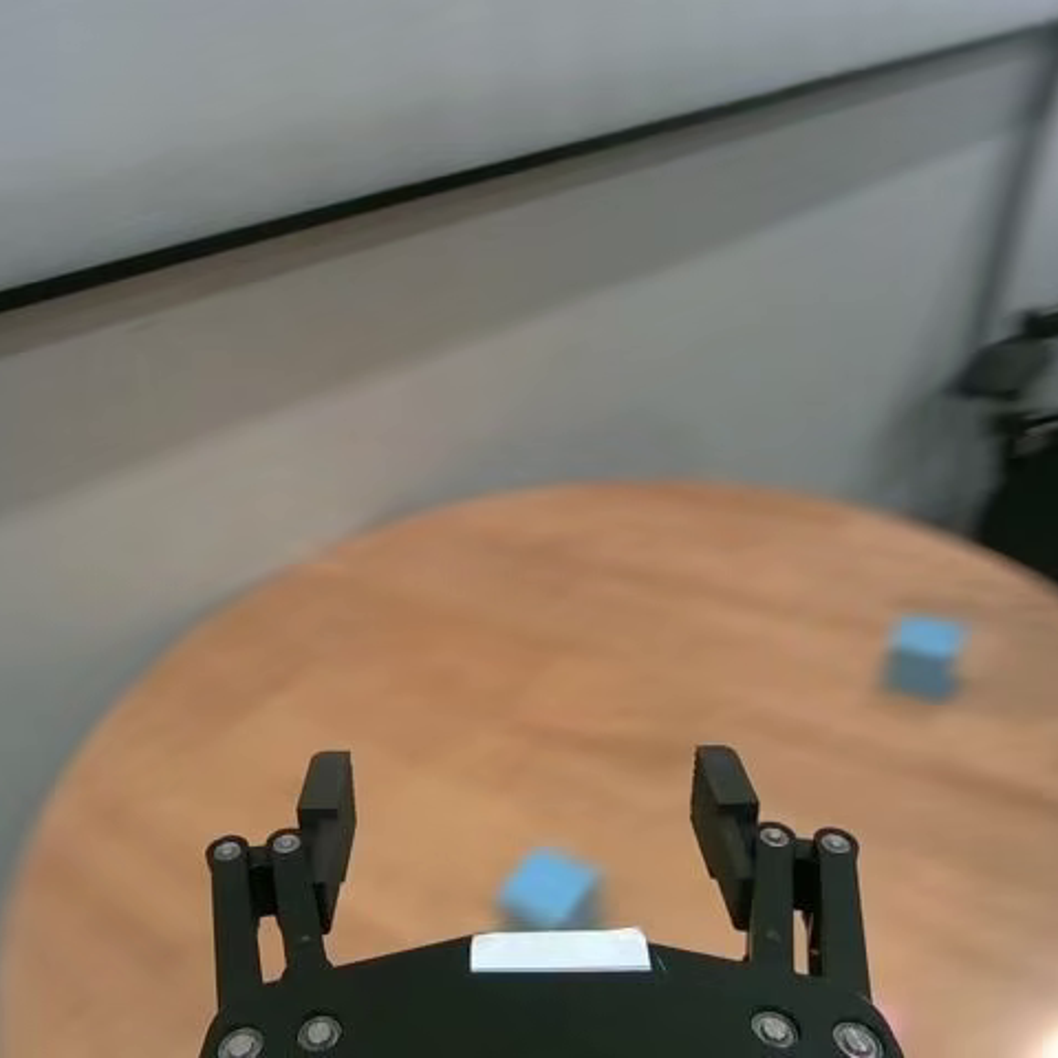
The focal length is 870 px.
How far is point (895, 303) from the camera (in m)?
1.154
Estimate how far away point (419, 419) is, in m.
0.702
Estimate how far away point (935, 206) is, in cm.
114.5
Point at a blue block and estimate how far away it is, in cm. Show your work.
Location: (554, 891)
Edges: (503, 889), (598, 889)
Apparent size = 598 - 503 = 95 px
Physical size ≈ 3.8 cm
Depth = focal length · physical size / apparent size = 870 · 3.8 / 95 = 34.8 cm
